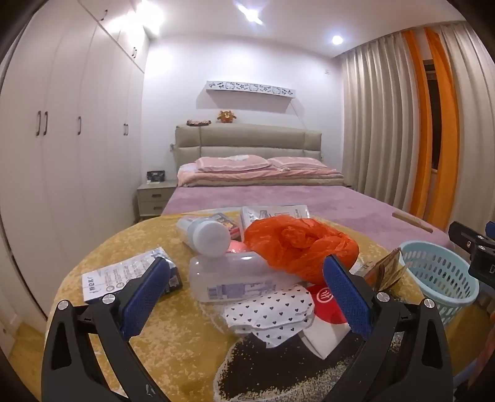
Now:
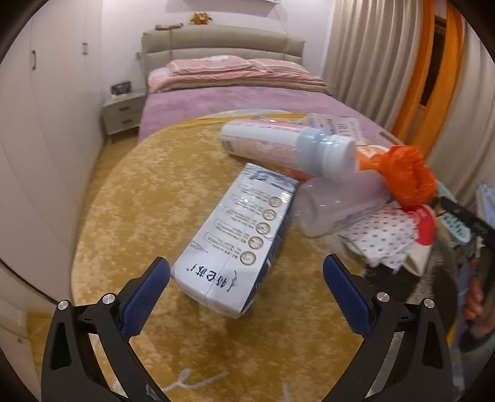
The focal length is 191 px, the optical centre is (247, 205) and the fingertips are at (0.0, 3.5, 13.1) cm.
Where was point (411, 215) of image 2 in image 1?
[311, 291]
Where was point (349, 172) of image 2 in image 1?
[217, 248]
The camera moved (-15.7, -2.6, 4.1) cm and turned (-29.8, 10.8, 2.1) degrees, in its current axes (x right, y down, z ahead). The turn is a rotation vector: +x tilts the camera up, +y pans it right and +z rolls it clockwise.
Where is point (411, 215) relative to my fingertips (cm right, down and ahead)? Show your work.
In image 1: (311, 291)
Lens distortion: too large to triangulate
Depth: about 15.8 cm
Right of the camera: about 18.8 cm
Down from the camera: about 1.3 cm
Offset = (right, down, depth) - fingertips = (18.8, 1.3, 15.8) - (0.0, 3.5, 13.1) = (18.8, -2.2, 2.7) cm
Between the fingers? no
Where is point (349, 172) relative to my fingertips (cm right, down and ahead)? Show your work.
In image 1: (217, 248)
Lens distortion: too large to triangulate
Depth: about 14.2 cm
Right of the camera: about 8.6 cm
Down from the camera: about -2.8 cm
Offset = (right, down, depth) - fingertips = (8.6, -2.8, 14.2) - (0.0, 3.5, 13.1) = (8.6, -6.3, 1.1) cm
Between the fingers? no
